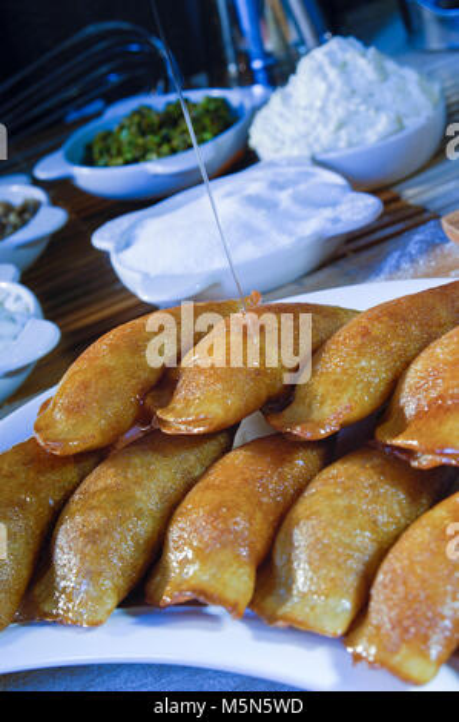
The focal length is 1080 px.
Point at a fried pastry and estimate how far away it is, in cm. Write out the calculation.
Position in the image: (109, 384)
Endpoints: (43, 446), (254, 301)
Size in the image = sqrt((254 - 43)**2 + (446 - 301)**2) = 256 px
True size ~ 10.8 cm
Distance from the camera = focal length * true size / size in the image = 1080 * 10.8 / 256 = 45.6 cm
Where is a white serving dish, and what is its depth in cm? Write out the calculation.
Position in the image: (252, 269)
Endpoints: (114, 269), (381, 211)
Size in the image = sqrt((381 - 114)**2 + (269 - 211)**2) = 273 px
True size ~ 15.2 cm
Distance from the camera = focal length * true size / size in the image = 1080 * 15.2 / 273 = 60.1 cm
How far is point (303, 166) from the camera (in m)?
0.673
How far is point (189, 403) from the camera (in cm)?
44.0
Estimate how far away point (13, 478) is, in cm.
45.9
